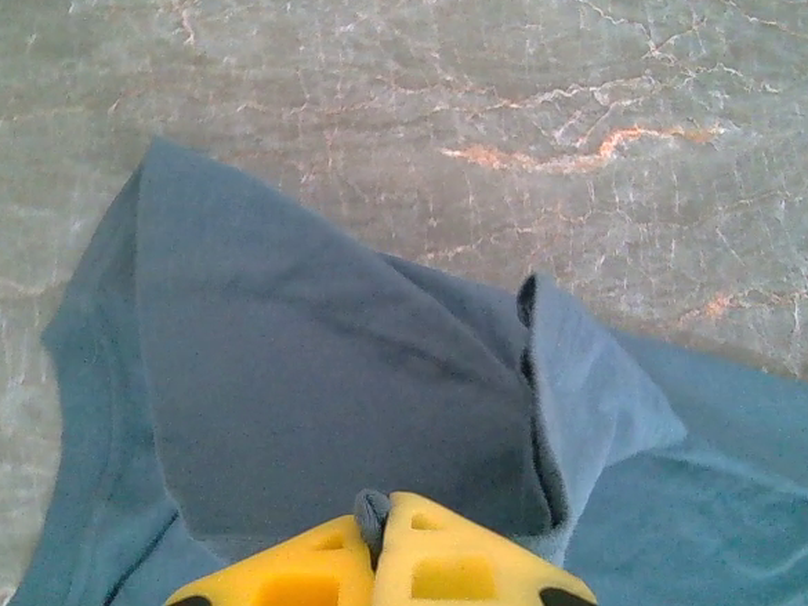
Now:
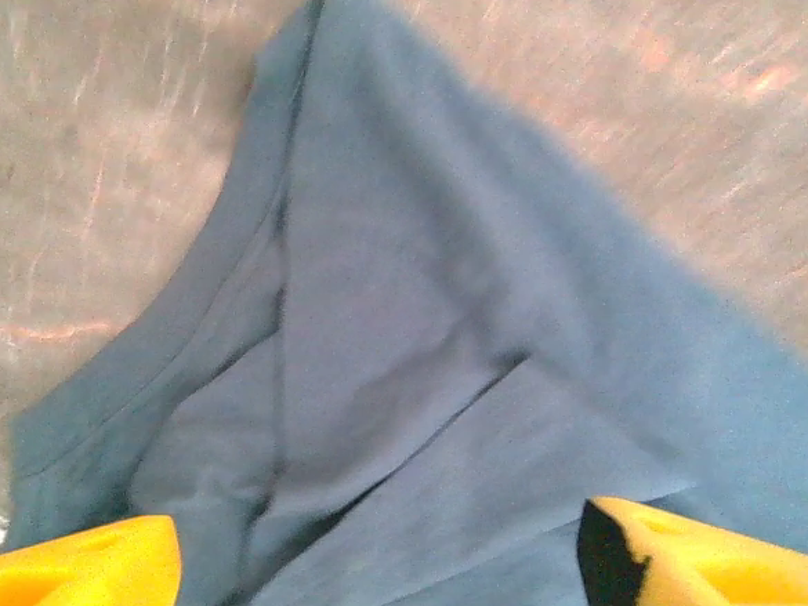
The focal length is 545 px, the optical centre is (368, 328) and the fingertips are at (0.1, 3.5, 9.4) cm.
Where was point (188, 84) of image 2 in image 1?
[30, 359]
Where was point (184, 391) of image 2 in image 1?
out of view
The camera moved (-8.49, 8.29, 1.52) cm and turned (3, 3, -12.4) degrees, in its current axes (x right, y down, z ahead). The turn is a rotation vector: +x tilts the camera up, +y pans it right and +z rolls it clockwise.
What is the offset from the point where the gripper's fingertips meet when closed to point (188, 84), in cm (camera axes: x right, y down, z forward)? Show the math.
Match in image 1: (30, 359)
Lens distortion: small
With the camera's turn undone = (30, 359) rotated by (-3, -3, 12.4) degrees = (-13, 310)
Shift in y = 310 - 84 = 226 px
Pixels from centre = 310 - 328 = -18 px
Depth = (focal length × move down - pixels from centre × move ahead) / shift = (545 × 8.29 - (-18) × 1.52) / 226 = (4518.05 - (-27.36)) / 226 = 4545.41 / 226 = 20.1 cm
Right of the camera = (x - centre x) × depth / focal length = (188 - 368) × 20.1 / 545 = -6.6 cm
Down from the camera = (y - centre y) × depth / focal length = (84 - 328) × 20.1 / 545 = -9.0 cm
From the fingertips = (right, down, depth) - fingertips = (-6.6, -9.0, 20.1) - (0.1, 3.5, 9.4) = (-6.7, -12.5, 10.7) cm
Would the fingertips close on that exact spot? no
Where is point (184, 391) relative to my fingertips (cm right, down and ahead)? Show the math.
Match in image 1: out of view, so can't triangulate
Estimated depth ≈ 19.7 cm
Right of the camera = (x - centre x) × depth / focal length = (184 - 368) × 19.7 / 545 = -6.7 cm
Down from the camera = (y - centre y) × depth / focal length = (391 - 328) × 19.7 / 545 = 2.3 cm
From the fingertips = (right, down, depth) - fingertips = (-6.7, 2.3, 19.7) - (0.1, 3.5, 9.4) = (-6.8, -1.2, 10.3) cm
Would the fingertips close on that exact spot? no
